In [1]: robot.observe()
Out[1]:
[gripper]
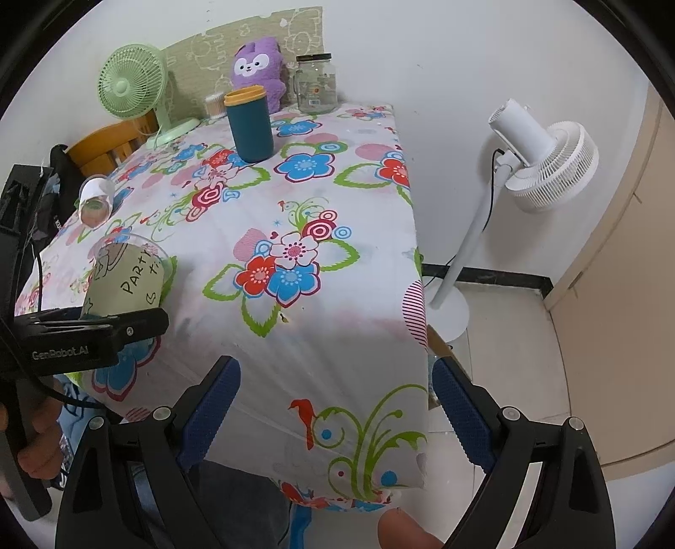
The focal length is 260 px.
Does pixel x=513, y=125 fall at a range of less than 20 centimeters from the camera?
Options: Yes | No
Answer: No
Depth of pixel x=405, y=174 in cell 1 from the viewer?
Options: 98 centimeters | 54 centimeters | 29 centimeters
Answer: 29 centimeters
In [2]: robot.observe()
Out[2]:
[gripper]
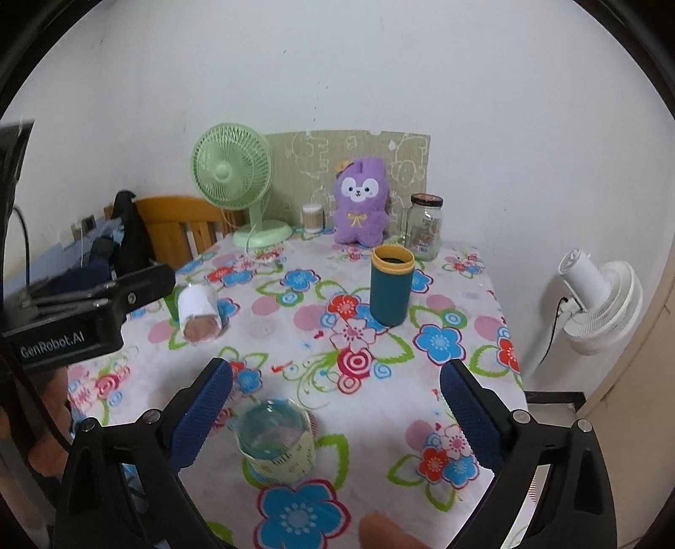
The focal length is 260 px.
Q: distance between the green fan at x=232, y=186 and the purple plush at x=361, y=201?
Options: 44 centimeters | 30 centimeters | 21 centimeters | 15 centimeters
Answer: 30 centimeters
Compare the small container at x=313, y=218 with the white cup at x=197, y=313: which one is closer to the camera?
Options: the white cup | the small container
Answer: the white cup
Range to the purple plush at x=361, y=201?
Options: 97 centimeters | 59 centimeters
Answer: 59 centimeters
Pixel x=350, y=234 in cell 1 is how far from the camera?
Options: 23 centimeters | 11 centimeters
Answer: 23 centimeters
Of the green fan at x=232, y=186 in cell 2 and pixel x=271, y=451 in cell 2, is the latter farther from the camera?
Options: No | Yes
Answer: No
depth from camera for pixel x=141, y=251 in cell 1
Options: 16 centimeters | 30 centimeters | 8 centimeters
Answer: 16 centimeters
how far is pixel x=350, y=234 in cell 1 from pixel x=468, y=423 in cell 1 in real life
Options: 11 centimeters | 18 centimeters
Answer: 18 centimeters
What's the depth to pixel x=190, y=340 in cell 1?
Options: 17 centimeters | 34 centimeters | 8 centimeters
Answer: 17 centimeters
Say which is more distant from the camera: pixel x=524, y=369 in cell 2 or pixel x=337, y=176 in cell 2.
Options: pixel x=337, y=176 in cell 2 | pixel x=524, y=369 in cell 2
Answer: pixel x=524, y=369 in cell 2
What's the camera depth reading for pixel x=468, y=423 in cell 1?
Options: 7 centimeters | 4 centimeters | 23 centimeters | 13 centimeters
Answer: 7 centimeters
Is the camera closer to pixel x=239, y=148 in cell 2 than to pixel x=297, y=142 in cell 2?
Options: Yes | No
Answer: Yes
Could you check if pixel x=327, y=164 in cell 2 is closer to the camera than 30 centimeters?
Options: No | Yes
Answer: No
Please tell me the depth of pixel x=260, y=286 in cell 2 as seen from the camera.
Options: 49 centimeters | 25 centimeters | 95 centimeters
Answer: 49 centimeters
